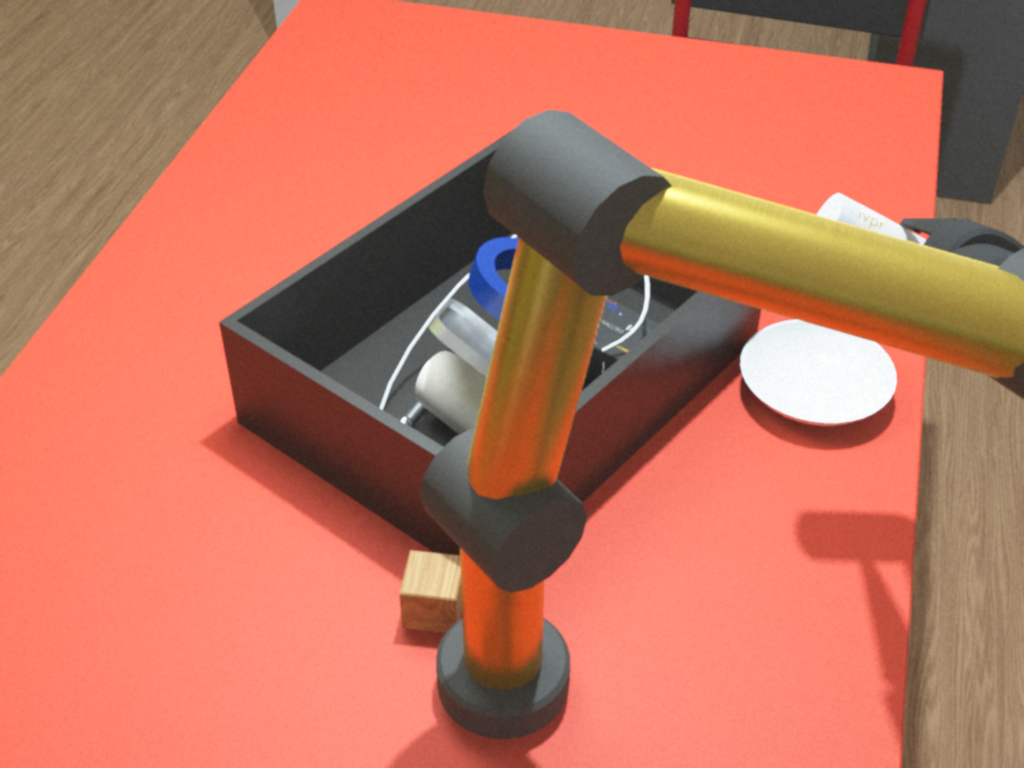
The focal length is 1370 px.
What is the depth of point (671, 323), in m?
1.16
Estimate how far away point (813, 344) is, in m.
1.30
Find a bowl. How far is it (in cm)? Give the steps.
Position in the image: (817, 373)
Edge pixels: (742, 354), (890, 397)
Apparent span = sqrt((890 - 742)^2 + (397 - 354)^2) = 154 px
Physical span ≈ 13.9 cm
Distance = focal length * physical span / apparent span = 1370 * 13.9 / 154 = 123.7 cm
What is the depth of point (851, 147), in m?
1.58
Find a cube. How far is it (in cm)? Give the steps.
Position in the image: (431, 592)
Edge pixels: (427, 630), (436, 553)
Apparent span = sqrt((436 - 427)^2 + (630 - 553)^2) = 78 px
Physical span ≈ 6.0 cm
Distance = focal length * physical span / apparent span = 1370 * 6.0 / 78 = 105.4 cm
